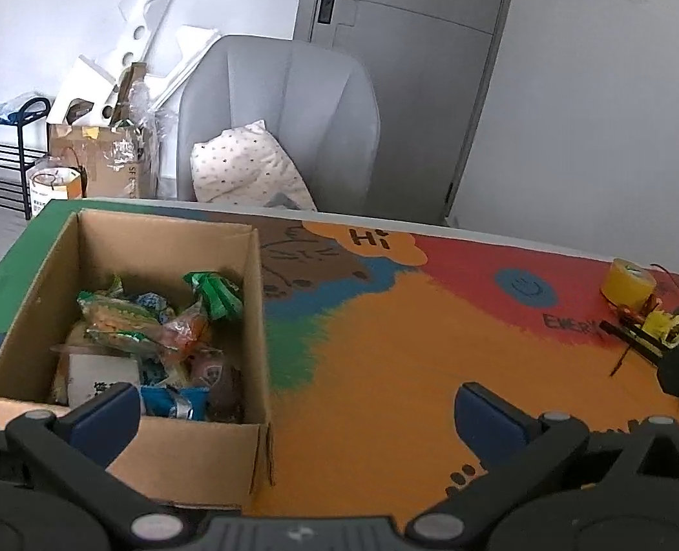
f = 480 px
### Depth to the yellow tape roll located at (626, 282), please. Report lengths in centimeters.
62.3 cm

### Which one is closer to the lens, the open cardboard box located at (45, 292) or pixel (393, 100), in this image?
the open cardboard box located at (45, 292)

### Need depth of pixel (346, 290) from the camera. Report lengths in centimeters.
53.2 cm

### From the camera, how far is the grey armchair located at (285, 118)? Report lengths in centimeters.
114.3 cm

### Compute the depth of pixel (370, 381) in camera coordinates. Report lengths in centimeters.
42.1 cm

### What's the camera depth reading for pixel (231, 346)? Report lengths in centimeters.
39.3 cm

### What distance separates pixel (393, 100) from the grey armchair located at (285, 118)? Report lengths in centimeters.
103.2 cm

